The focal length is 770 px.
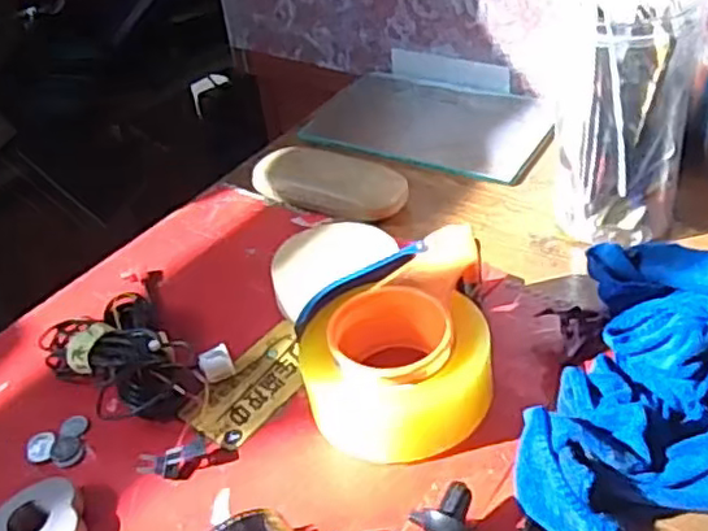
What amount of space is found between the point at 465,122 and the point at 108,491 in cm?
57.6

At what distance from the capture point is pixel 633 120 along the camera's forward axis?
575 millimetres

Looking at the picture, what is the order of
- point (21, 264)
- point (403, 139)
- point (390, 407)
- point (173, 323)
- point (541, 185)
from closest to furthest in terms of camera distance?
point (390, 407)
point (173, 323)
point (541, 185)
point (403, 139)
point (21, 264)

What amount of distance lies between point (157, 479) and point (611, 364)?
0.974ft

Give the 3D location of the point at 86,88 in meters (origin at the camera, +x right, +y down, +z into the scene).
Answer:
(-0.497, -0.330, 1.423)

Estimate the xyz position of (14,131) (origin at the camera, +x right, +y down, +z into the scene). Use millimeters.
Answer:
(-580, -230, 1315)

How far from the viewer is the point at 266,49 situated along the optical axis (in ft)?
3.347

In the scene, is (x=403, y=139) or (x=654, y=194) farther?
(x=403, y=139)

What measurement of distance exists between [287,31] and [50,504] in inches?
27.27

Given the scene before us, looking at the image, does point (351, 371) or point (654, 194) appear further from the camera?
point (654, 194)

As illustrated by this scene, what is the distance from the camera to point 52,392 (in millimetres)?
556

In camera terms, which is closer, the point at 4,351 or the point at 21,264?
the point at 4,351

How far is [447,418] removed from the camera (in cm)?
47.4

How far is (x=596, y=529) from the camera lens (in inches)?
16.58

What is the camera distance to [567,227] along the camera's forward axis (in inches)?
25.50

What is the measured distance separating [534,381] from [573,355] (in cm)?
3.1

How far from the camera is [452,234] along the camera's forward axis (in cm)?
55.3

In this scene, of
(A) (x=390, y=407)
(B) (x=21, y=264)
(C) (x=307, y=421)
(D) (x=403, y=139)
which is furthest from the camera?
(B) (x=21, y=264)

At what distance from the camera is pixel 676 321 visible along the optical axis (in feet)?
1.564

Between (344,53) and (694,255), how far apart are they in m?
0.563

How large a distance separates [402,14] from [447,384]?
1.731 ft

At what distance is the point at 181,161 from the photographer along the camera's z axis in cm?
163.1

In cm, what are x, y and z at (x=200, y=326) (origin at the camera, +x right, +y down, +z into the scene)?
(-11.4, 4.5, 57.8)
